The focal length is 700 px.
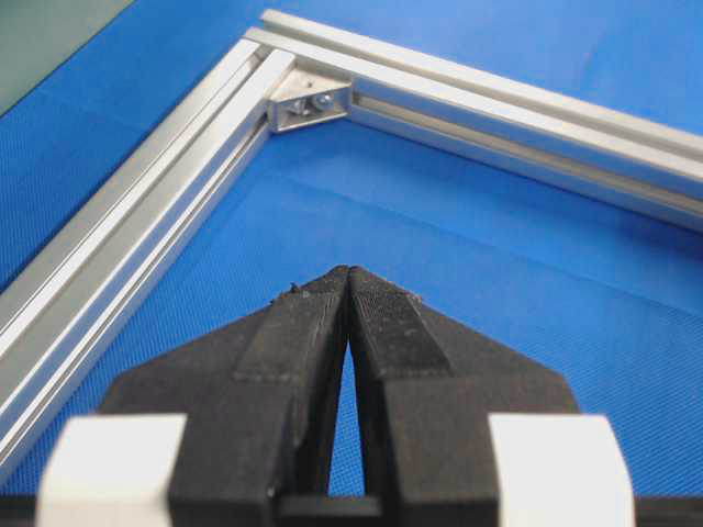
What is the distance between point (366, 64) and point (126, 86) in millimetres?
115

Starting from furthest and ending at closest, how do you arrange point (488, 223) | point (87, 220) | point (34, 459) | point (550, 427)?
point (488, 223), point (87, 220), point (34, 459), point (550, 427)

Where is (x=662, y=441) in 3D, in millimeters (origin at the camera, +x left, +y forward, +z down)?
(-104, 224, 59)

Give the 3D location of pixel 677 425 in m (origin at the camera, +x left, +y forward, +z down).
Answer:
(-0.111, 0.228, 0.055)

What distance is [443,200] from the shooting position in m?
0.289

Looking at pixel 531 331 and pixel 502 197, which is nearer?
pixel 531 331

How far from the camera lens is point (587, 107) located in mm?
279

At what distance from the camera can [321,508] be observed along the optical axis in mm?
69

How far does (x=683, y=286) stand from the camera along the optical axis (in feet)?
0.873

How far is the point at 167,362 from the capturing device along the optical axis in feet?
0.282

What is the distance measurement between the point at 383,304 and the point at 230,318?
0.139m

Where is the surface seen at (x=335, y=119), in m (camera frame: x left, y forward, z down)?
(0.002, 0.310, -0.062)

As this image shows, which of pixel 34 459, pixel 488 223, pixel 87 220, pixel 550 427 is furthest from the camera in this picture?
pixel 488 223

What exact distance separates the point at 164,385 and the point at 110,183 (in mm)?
196

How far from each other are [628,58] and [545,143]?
0.123m

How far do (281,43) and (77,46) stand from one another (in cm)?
11.3

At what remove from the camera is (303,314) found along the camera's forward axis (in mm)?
111

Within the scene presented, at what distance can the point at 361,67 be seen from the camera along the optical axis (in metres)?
0.294

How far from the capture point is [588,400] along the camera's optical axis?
0.233m

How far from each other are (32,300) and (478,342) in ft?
0.582

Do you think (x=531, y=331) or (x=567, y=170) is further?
(x=567, y=170)

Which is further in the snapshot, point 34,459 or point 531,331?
point 531,331

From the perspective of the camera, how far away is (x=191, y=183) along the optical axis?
0.261 meters
